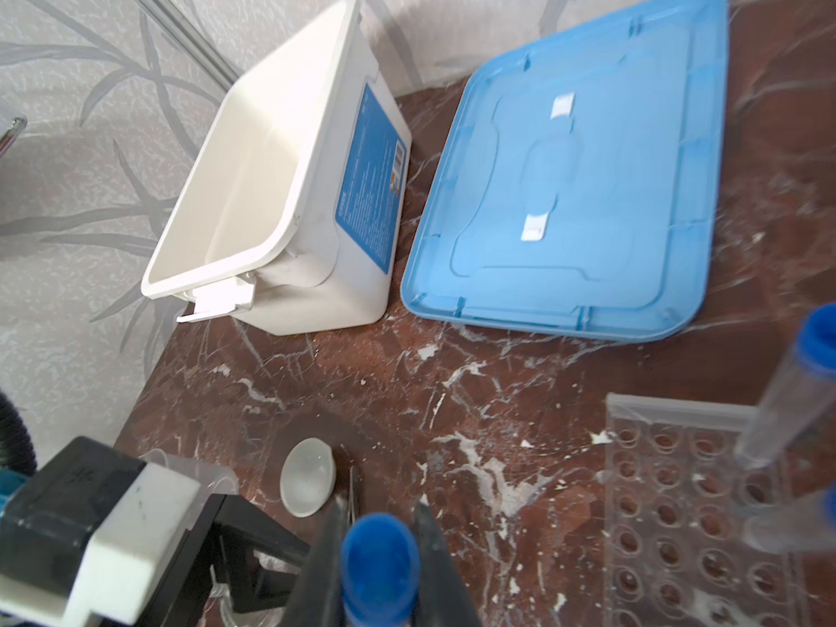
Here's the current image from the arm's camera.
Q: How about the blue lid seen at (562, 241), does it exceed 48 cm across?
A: no
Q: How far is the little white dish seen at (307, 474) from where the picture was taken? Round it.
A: 37 cm
